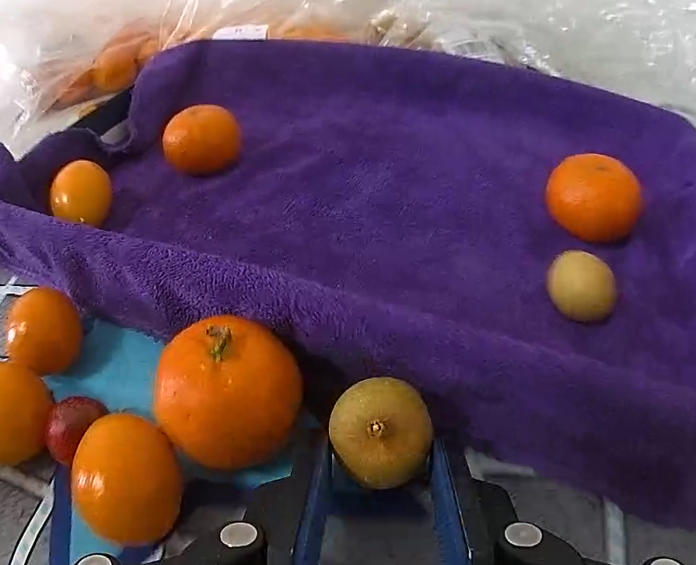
closer: the red strawberry at [71, 427] or the purple towel at [371, 229] ... red strawberry
distance camera to the smaller orange at [126, 478] (cm) ... 10.3
depth excess of the spot at [70, 346] over the big orange at [227, 390] (cm) ... 3.7
line length the big orange at [227, 390] to the smaller orange at [126, 478] (cm) ... 3.5
depth at the mandarin at [592, 196] (cm) ... 17.1
the small yellow-green fruit at [381, 433] camera range (cm) ... 10.6
the purple towel at [371, 229] ↔ the spot at [627, 352] distance (cm) ... 10.8
